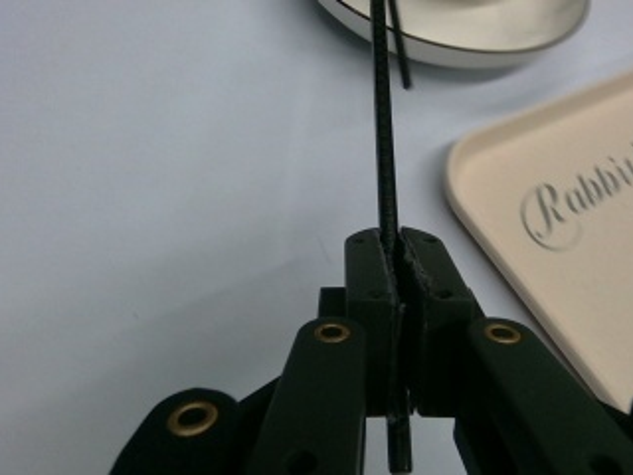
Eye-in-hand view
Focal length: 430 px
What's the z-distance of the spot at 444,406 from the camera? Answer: 7.2 centimeters.
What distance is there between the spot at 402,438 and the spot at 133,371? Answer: 10.8 centimeters.
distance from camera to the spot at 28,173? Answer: 18.8 centimeters.
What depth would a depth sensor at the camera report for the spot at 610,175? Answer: 21.3 centimeters.
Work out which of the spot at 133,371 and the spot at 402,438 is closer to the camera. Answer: The spot at 402,438.
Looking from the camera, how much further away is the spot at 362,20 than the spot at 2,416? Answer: 6.4 centimeters.
